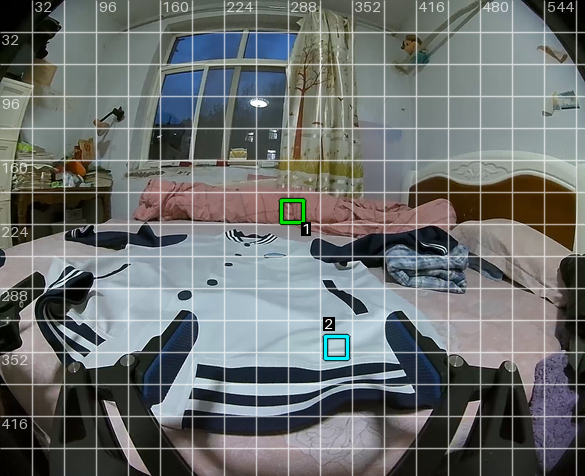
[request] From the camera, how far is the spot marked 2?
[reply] 194 mm
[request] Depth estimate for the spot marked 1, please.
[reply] 1226 mm
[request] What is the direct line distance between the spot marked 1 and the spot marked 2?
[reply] 1072 mm
